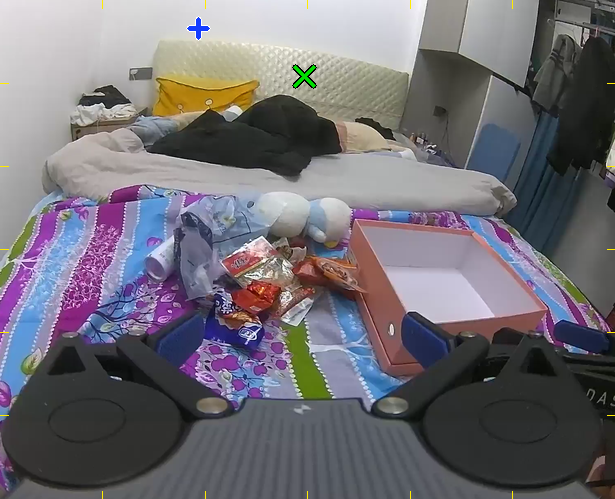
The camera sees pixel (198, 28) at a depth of 1.55 m.
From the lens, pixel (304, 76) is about 1.83 m away.
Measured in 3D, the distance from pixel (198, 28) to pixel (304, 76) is 0.81 m.
